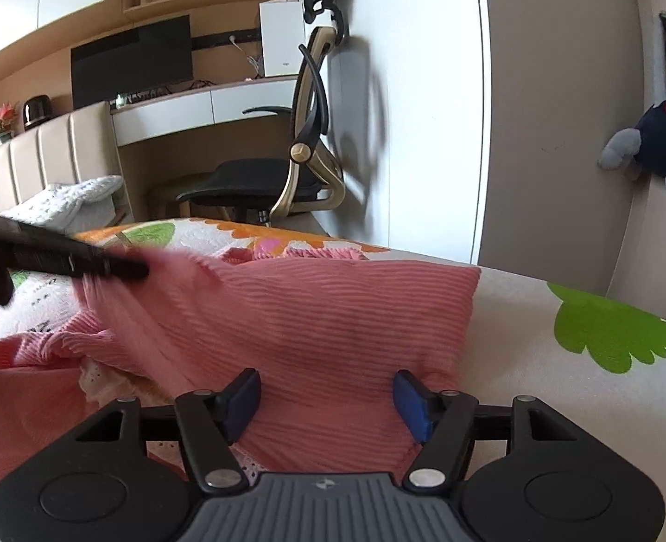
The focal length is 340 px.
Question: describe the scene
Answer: A black gripper is over a bed with a pink ribbed garment on it, and an office chair and a desk are in the background.

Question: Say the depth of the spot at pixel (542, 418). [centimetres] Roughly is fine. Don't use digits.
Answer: seven centimetres

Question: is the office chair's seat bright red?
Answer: No, it's black.

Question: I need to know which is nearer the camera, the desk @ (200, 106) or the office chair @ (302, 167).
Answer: the office chair

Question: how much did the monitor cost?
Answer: The photo can't tell me what the monitor cost.

